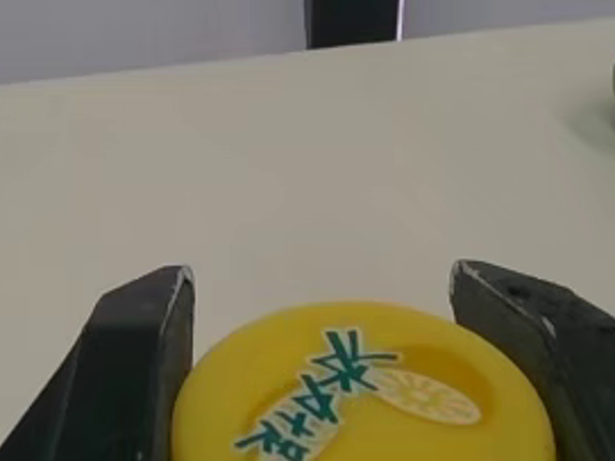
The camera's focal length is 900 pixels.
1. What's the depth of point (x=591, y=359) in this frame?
~7.6 cm.
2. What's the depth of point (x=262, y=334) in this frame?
~8.3 cm.
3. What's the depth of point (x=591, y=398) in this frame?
~7.1 cm.
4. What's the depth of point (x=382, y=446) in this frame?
~7.1 cm.
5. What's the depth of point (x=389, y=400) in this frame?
~7.5 cm.
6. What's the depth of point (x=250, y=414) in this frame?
~7.4 cm.
